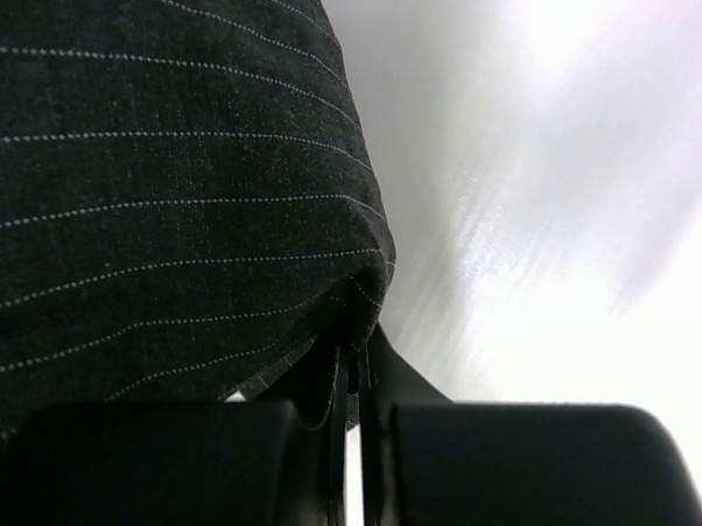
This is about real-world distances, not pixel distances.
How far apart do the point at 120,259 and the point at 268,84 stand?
0.045 metres

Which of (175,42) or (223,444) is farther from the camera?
(175,42)

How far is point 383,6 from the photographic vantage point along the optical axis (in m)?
0.138

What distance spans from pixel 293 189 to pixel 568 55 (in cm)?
10.0

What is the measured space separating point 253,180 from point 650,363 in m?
0.144

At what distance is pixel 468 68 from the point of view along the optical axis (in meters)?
0.140

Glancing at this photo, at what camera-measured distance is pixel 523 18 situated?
0.136 metres

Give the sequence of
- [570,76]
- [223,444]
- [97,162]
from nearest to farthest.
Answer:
[223,444]
[97,162]
[570,76]

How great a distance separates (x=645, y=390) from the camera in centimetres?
15.3

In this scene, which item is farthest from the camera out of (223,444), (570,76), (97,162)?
(570,76)

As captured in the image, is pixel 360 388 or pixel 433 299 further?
pixel 433 299

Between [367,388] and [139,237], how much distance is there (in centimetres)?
4.9

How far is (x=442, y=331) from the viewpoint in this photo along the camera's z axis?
0.155 m

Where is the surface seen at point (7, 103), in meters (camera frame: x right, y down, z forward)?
(-0.050, -0.023, 0.066)

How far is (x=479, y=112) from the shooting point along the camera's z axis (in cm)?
14.2

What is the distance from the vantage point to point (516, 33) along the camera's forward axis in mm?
137

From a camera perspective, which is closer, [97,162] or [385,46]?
[97,162]

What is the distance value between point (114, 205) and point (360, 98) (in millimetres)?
90

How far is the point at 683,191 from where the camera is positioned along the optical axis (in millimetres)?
141

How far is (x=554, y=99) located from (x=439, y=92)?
36mm

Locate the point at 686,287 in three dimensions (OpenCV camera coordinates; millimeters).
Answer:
(110, 8, 146)

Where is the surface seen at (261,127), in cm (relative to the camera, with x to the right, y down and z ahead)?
(-1.8, -2.7, 9.1)

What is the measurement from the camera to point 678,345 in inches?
5.88
